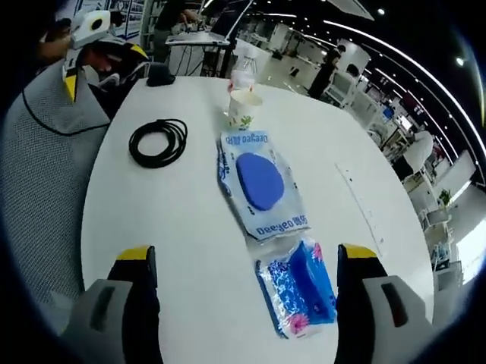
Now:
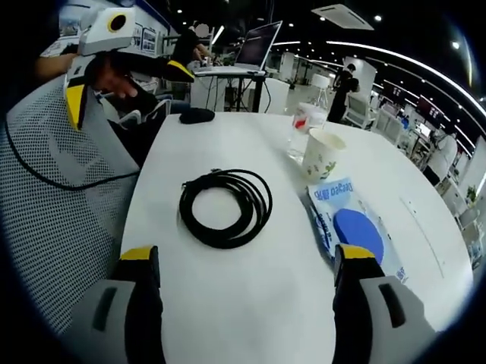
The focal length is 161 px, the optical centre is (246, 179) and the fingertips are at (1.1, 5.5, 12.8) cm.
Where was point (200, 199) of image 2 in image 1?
[144, 138]
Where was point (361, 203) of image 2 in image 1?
[273, 153]
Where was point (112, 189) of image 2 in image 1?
[89, 135]
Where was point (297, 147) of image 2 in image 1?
[228, 105]
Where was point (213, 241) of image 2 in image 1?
[146, 163]
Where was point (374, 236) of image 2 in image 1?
[276, 181]
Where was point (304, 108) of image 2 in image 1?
[234, 73]
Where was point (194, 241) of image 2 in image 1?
[134, 163]
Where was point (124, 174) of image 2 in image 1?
[99, 125]
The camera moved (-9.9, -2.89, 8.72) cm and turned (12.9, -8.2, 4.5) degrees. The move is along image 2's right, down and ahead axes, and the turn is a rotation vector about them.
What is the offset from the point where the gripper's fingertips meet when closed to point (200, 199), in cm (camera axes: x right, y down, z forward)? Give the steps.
Match in image 1: (144, 138)
Lens distortion: too large to triangulate
Depth by eye ≈ 21.0 cm
Right of the camera ≈ -6.2 cm
Down from the camera ≈ 2.7 cm
From the fingertips = (right, down, depth) − fingertips = (-6.2, 2.7, 21.0) − (1.1, 5.5, 12.8) = (-7.3, -2.8, 8.2) cm
Between the fingers? no
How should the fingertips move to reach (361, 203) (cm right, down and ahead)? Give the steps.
Match in image 1: (273, 153)
Lens distortion: too large to triangulate
Depth by eye ≈ 22.1 cm
Right of the camera ≈ 19.7 cm
Down from the camera ≈ 4.1 cm
From the fingertips = (right, down, depth) − fingertips = (19.7, 4.1, 22.1) − (1.1, 5.5, 12.8) = (18.6, -1.4, 9.3) cm
Between the fingers? no
